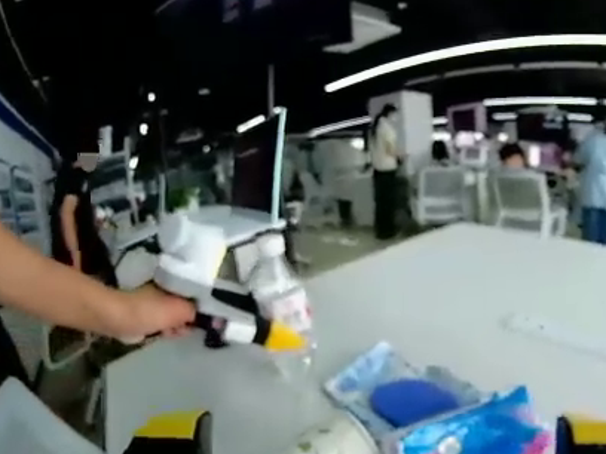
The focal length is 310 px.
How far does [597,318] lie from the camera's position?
12.74 inches

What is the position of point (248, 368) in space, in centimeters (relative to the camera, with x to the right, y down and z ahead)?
(-8.7, 20.0, 42.3)

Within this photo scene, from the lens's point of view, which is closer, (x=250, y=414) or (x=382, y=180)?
(x=250, y=414)

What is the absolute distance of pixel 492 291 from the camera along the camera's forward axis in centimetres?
50.3

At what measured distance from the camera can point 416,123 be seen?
469.0 cm

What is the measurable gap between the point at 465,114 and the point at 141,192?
4.35 m

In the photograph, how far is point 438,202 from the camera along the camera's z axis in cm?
290.0

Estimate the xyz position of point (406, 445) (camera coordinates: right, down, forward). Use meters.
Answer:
(0.068, 0.158, 0.179)

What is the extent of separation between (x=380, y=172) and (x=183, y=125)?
3.39 metres

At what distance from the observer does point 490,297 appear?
48.5cm

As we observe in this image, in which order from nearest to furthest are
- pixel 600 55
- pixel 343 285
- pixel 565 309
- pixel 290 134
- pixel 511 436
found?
pixel 511 436 < pixel 565 309 < pixel 343 285 < pixel 600 55 < pixel 290 134

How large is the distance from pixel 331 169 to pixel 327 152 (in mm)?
317

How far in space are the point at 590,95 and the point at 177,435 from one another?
20.379 ft

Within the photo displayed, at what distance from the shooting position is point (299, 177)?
504.0 cm

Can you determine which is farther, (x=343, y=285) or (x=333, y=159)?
(x=333, y=159)

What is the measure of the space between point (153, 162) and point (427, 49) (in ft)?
13.69

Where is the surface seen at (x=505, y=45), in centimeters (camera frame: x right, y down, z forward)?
(223.2, -239.7, 281.2)

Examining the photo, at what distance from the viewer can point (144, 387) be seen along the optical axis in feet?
1.33

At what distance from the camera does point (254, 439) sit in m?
0.28

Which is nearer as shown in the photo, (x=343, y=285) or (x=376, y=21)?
(x=343, y=285)

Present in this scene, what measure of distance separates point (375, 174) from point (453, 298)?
3.25 m

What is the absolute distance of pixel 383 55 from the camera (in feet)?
13.87

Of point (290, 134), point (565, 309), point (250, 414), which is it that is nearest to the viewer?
point (250, 414)
